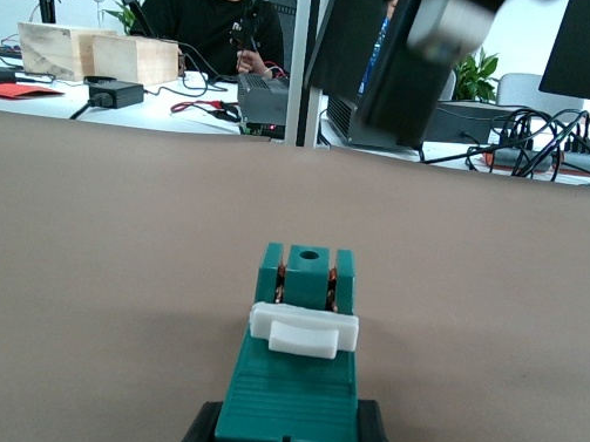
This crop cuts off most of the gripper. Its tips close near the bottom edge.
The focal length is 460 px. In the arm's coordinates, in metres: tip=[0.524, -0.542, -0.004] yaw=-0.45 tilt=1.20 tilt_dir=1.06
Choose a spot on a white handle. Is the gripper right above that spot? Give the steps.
White handle: pixel (302, 331)
Spot straight below the gripper: (290, 426)
Error right in the picture ≈ 0.000 m
Error up in the picture ≈ 0.005 m
Picture right, in the arm's axes = (cos(yaw), sin(yaw)) = (cos(-0.45), sin(-0.45)) = (0.900, -0.435)
Picture up, in the arm's axes = (-sin(yaw), cos(yaw)) = (0.435, 0.900)
Move = error right * picture right + error up * picture up = 0.000 * (0.900, -0.435) + 0.005 * (0.435, 0.900) = (0.002, 0.005) m
Goal = tip + move = (0.524, -0.542) + (0.002, 0.005) = (0.526, -0.537) m
Length of the move = sqrt(0.002^2 + 0.005^2) = 0.005 m
Lined up (within 0.02 m)? 0.005 < 0.02, so yes
